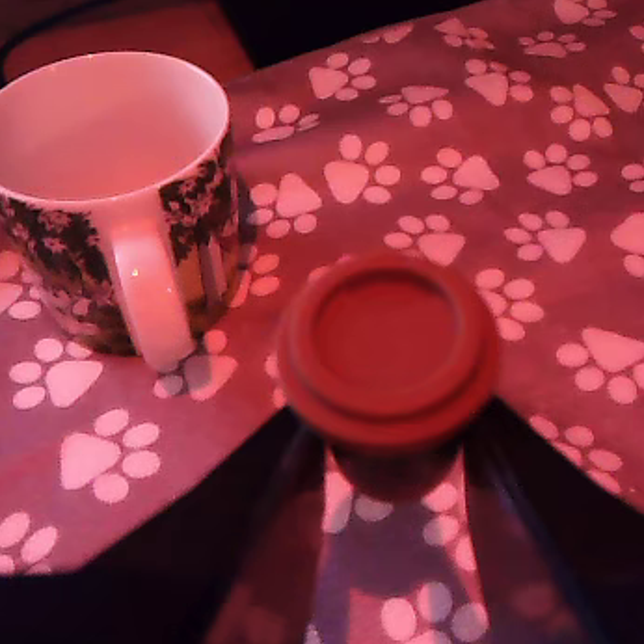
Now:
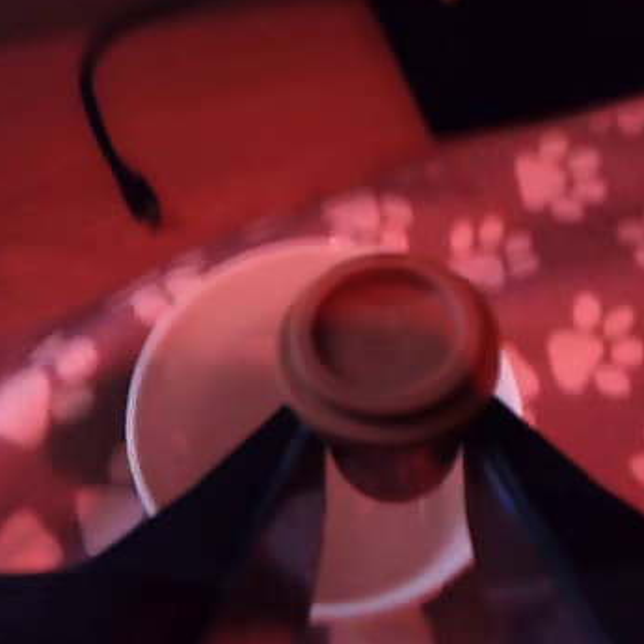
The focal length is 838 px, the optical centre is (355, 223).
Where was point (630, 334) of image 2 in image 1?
[386, 161]
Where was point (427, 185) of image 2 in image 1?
[240, 87]
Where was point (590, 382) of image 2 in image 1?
[360, 195]
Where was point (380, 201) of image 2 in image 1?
hidden
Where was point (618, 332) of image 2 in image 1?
[377, 160]
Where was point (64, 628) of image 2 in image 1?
on the gripper
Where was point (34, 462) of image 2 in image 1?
out of view
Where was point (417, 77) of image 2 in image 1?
[247, 37]
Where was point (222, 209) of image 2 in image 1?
hidden
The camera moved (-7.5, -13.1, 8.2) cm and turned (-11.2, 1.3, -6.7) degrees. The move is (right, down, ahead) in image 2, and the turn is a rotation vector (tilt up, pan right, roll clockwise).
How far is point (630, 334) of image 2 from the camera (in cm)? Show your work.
Match in image 1: (386, 161)
Lens distortion: small
Without the rotation = (386, 161) rotated by (11.2, -1.3, 6.7) degrees = (385, -5)
Parallax in y = -5 − 334 = -339 px
Pixels from centre = -5 − 223 = -228 px
Depth = (focal length × move down − pixels from centre × move ahead) / parallax = (838 × (-13.1) − (-228) × 8.2) / (-339) = (-10977.8 − (-1869.6)) / (-339) = -9108.2 / (-339) = 26.9 cm
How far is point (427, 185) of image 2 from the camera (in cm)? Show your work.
Match in image 1: (240, 87)
Lens distortion: small
Without the rotation = (240, 87) rotated by (11.2, -1.3, 6.7) degrees = (241, -104)
Parallax in y = -104 − 185 = -289 px
Pixels from centre = -104 − 223 = -327 px
Depth = (focal length × move down − pixels from centre × move ahead) / parallax = (838 × (-13.1) − (-327) × 8.2) / (-289) = (-10977.8 − (-2681.4)) / (-289) = -8296.4 / (-289) = 28.7 cm
